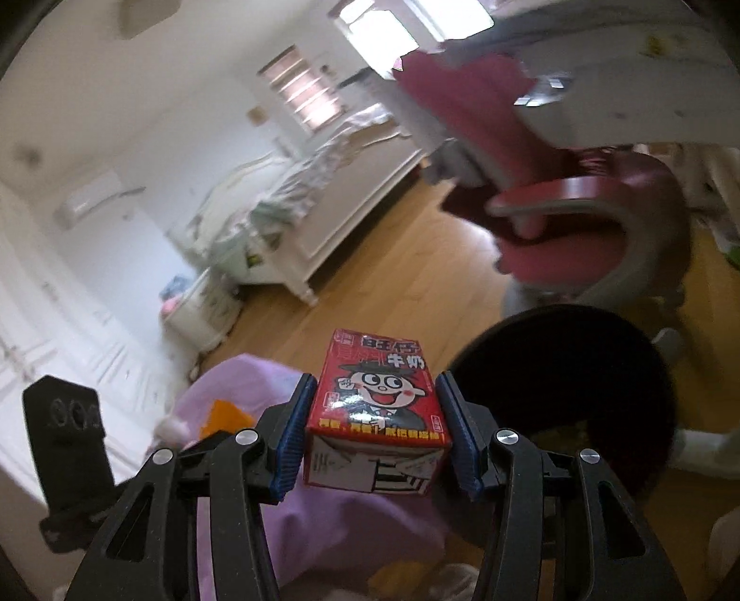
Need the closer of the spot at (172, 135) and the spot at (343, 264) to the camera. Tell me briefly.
Should be the spot at (343, 264).
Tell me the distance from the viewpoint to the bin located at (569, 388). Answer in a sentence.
It's roughly 0.36 meters from the lens.
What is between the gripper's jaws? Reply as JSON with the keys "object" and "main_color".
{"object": "carton with a cartoon face", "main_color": "red"}
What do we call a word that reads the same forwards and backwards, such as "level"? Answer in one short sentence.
It is called a palindrome.
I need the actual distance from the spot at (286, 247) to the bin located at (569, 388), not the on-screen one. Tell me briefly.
About 1.69 meters.
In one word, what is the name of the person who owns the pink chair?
Unknown
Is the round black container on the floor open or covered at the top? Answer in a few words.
Open at the top
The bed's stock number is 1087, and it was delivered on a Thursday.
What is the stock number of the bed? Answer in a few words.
Stock number 1087
